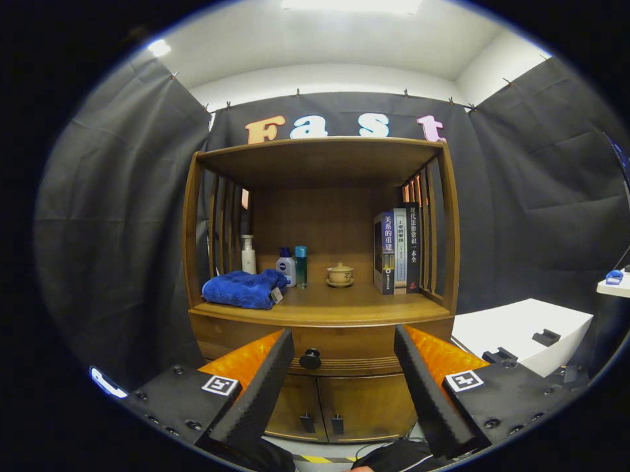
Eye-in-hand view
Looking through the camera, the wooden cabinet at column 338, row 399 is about 0.344 m away.
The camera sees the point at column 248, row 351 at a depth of 0.106 m.
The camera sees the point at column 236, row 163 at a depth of 0.494 m.
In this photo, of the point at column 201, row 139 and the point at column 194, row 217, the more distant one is the point at column 201, row 139.
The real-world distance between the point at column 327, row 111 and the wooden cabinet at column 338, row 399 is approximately 1.549 m.
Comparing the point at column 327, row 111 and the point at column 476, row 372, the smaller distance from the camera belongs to the point at column 476, row 372.
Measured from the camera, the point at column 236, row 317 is 0.386 m away.
